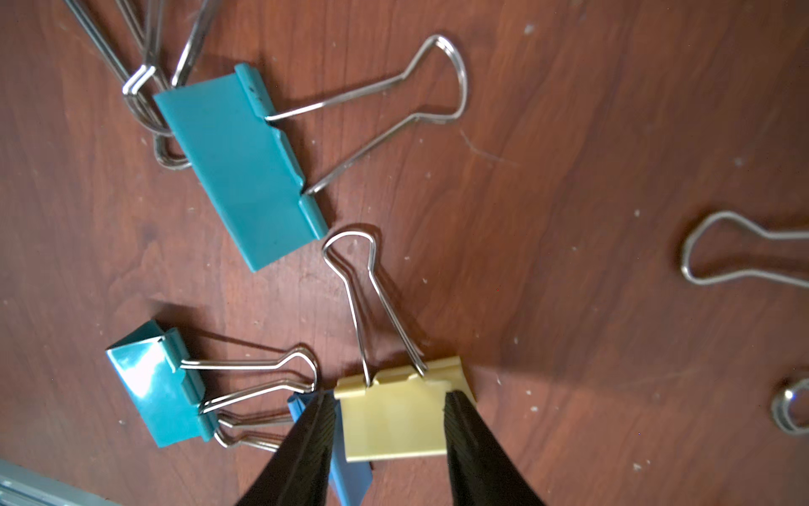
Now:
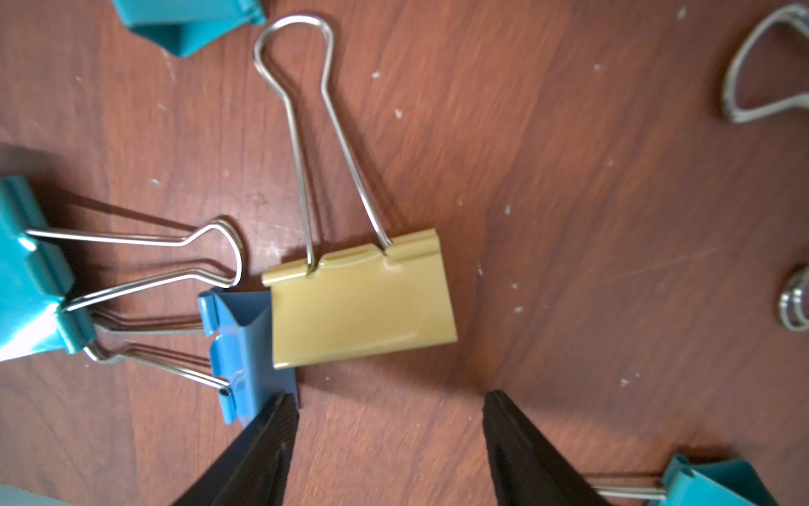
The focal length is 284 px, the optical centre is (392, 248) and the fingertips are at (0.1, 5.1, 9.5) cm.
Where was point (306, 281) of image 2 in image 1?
[365, 396]
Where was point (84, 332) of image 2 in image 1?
[212, 425]
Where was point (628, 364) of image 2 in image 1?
[637, 453]
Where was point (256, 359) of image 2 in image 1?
[334, 452]
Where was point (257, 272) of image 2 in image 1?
[328, 377]
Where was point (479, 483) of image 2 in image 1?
out of view
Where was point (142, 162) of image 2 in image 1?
[247, 311]
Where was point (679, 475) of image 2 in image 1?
out of view
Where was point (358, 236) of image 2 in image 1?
[401, 353]
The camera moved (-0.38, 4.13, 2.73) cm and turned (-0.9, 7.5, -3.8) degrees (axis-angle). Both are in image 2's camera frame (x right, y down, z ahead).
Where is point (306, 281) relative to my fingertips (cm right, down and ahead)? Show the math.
Same point in image 1: (365, 396)
Lens distortion: small, but non-square pixels can throw off triangulation
Depth: about 8.1 cm
Right of the camera = (x - centre x) * depth / focal length = (306 - 392) * 8.1 / 284 = -2.5 cm
Down from the camera = (y - centre y) * depth / focal length = (281 - 248) * 8.1 / 284 = 0.9 cm
Offset = (right, down, depth) - fingertips = (-2.5, 0.9, 8.1) - (0.1, 5.1, 9.5) = (-2.6, -4.2, -1.4) cm
Would closing now pinch that exact spot? no
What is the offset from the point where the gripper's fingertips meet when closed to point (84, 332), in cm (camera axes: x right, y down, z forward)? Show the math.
Same point in image 1: (212, 425)
Lens distortion: small, but non-square pixels can throw off triangulation
Depth: about 9.2 cm
Right of the camera: about -10.0 cm
Down from the camera: about 2.5 cm
Offset = (right, down, depth) - fingertips = (-10.0, 2.5, 9.2) - (0.1, 5.1, 9.5) = (-10.1, -2.6, -0.3) cm
Would closing now pinch that exact spot? no
